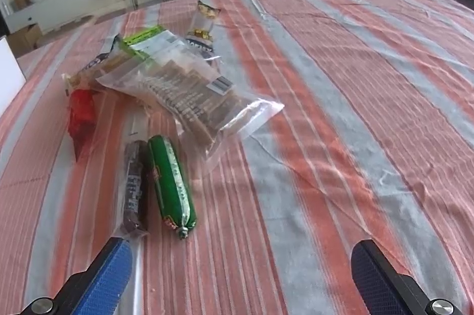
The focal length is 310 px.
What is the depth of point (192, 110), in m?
0.25
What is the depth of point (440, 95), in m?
0.27
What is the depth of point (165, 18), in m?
0.55
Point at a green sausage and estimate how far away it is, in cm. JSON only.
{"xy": [173, 193], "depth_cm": 20.7}
